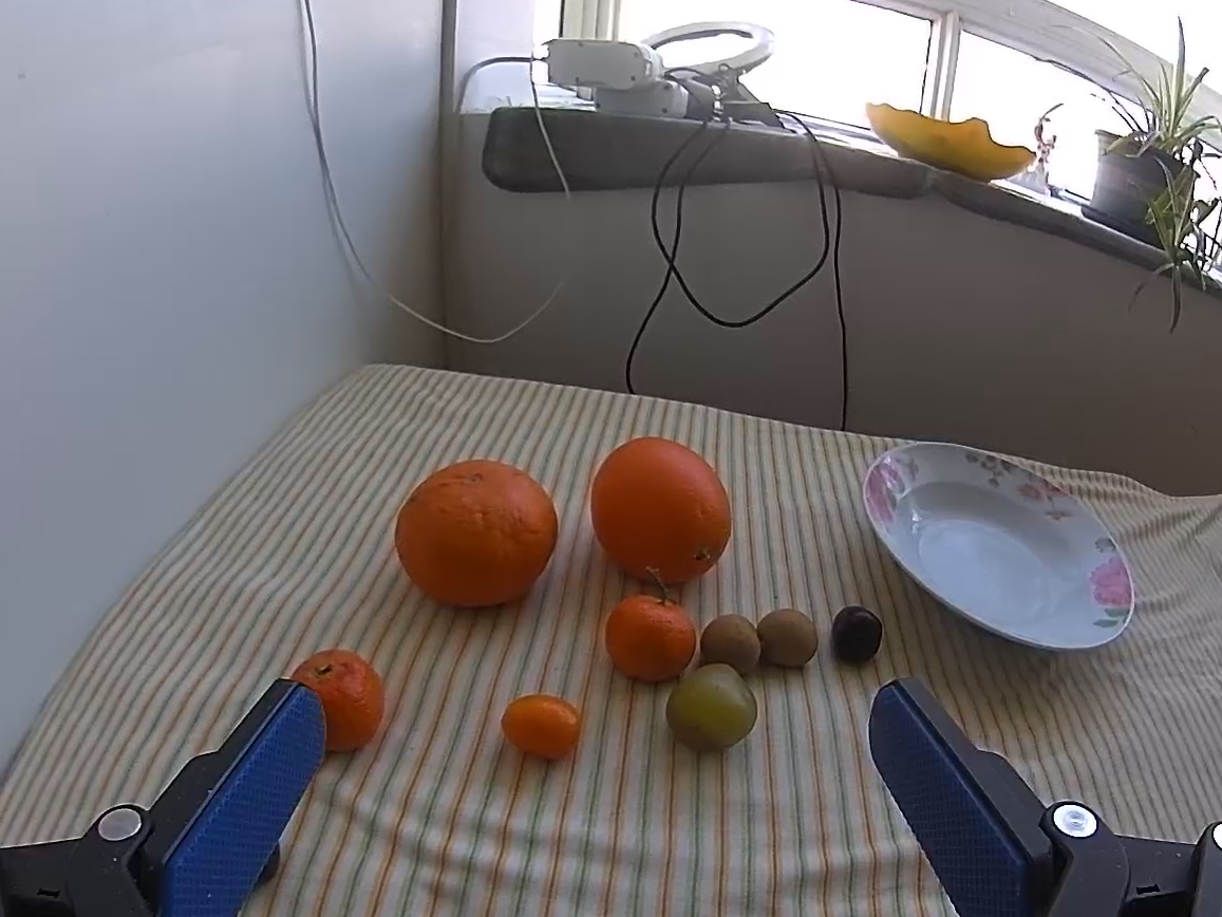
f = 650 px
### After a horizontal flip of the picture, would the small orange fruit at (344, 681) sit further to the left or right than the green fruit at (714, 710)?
Right

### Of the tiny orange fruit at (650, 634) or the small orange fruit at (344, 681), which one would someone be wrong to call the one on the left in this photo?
The tiny orange fruit

